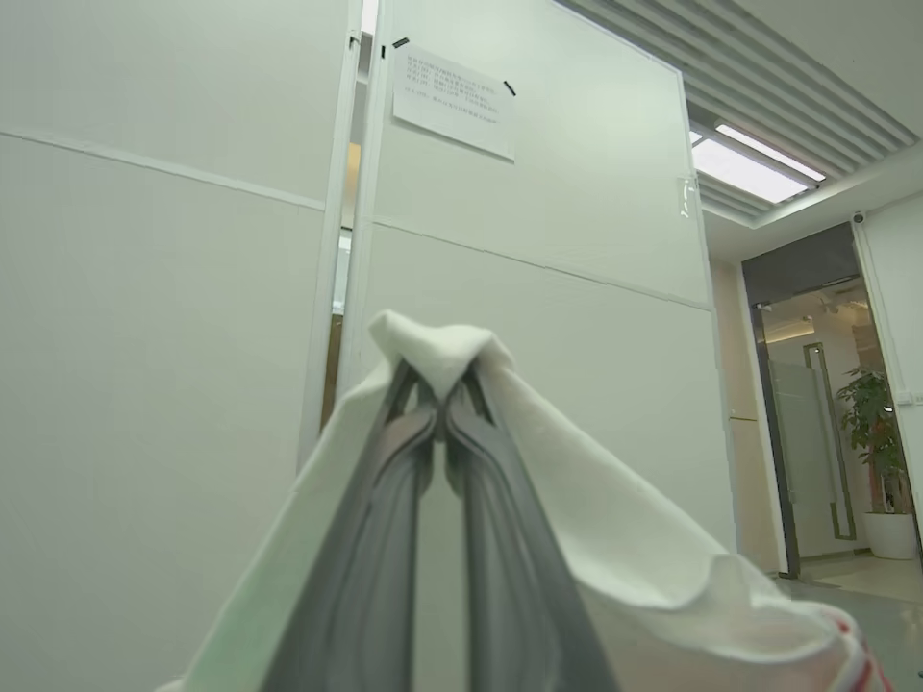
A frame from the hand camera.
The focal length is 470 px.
Query: Which horizontal direction in the image must a gripper holding the potted plant go to deliver it to the paper notice, right or left?
Result: Left.
Query: Does the potted plant lie within pixel columns width / 2 to width?
Result: Yes.
Query: When painting this scene from back to front, would the paper notice be painted after the potted plant?
Result: Yes.
Query: Suppose a depth sensor read the potted plant as exactly as far away as the paper notice, and the reading for the paper notice was accurate. Was the reading for the potted plant too high or too low?
Result: Too low.
Query: If the photo were read like a map with north at the top, which of the paper notice or the potted plant would be further north?
Result: The paper notice.
Query: In standard image coordinates, where y grows downward, which of the potted plant or the paper notice has the smaller y value?
Result: The paper notice.
